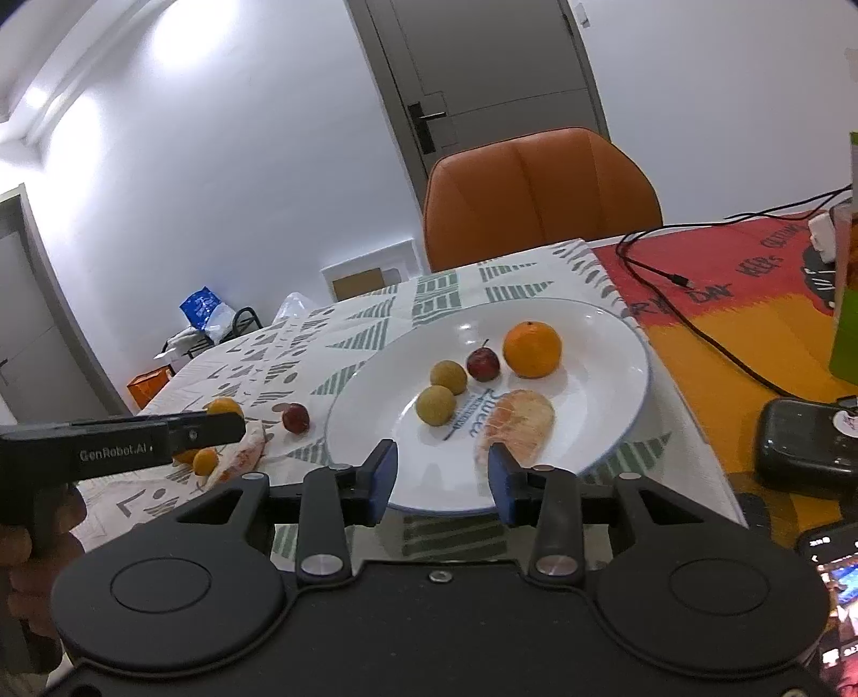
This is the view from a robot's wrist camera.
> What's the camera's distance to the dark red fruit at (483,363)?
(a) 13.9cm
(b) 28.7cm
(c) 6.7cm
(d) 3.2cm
b
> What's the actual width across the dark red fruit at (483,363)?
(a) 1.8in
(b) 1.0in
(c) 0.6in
b
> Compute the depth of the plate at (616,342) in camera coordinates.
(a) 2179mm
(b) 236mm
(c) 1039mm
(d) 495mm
b
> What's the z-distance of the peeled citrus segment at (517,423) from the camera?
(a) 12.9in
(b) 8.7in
b
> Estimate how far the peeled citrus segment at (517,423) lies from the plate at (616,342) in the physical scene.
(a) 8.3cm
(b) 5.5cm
a
